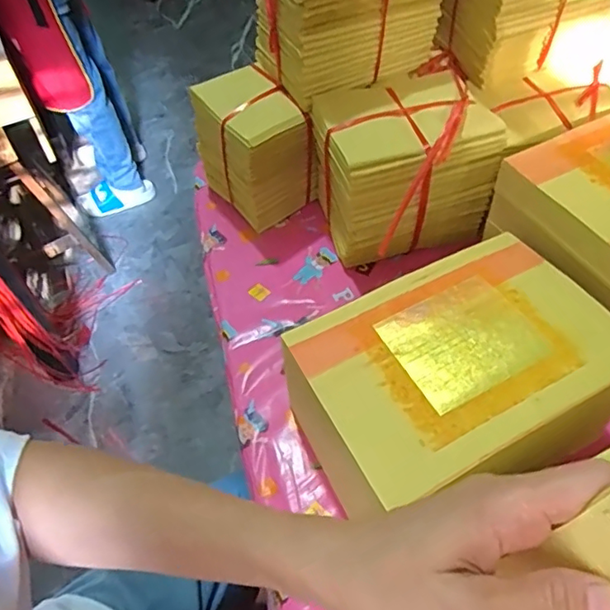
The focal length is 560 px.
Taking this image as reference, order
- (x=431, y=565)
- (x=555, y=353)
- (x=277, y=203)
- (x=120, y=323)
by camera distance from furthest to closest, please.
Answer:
(x=120, y=323) → (x=277, y=203) → (x=555, y=353) → (x=431, y=565)

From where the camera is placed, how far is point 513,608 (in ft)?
0.68

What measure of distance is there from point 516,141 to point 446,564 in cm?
45.6

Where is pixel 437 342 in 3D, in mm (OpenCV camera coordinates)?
(103, 28, 437)

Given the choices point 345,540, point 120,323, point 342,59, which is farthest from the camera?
point 120,323

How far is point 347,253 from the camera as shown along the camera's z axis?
611 mm

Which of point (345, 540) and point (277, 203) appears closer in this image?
point (345, 540)

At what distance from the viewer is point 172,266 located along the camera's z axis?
1.63m

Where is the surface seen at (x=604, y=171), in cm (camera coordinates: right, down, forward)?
(26.5, -11.8, 48.6)

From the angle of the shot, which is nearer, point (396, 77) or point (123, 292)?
point (396, 77)

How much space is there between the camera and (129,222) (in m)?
1.76

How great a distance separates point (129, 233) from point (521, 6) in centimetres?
143.0

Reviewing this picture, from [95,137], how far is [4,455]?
1529mm

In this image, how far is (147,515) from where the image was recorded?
28.2cm

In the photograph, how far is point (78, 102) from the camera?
151.4 centimetres

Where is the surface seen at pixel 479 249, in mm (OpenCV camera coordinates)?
(155, -50, 496)

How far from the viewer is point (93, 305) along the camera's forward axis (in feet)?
5.21

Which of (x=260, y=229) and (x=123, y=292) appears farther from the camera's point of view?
(x=123, y=292)

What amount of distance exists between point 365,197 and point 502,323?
182 mm

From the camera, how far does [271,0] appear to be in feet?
1.82

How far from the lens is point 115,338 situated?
1.52 m

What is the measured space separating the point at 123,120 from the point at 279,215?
1.42 metres

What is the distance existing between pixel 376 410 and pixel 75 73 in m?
1.55
